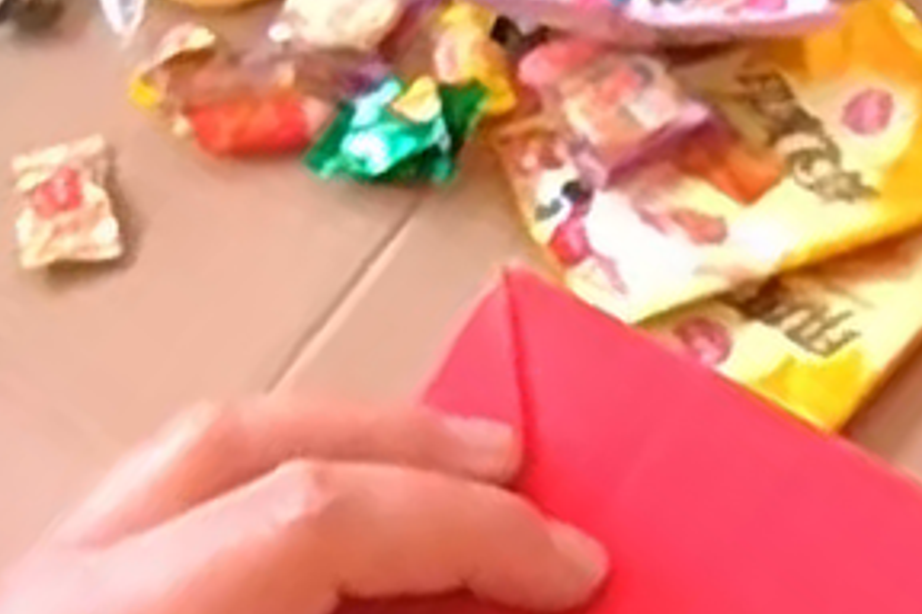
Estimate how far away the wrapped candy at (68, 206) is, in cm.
69.8
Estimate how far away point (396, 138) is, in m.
0.683
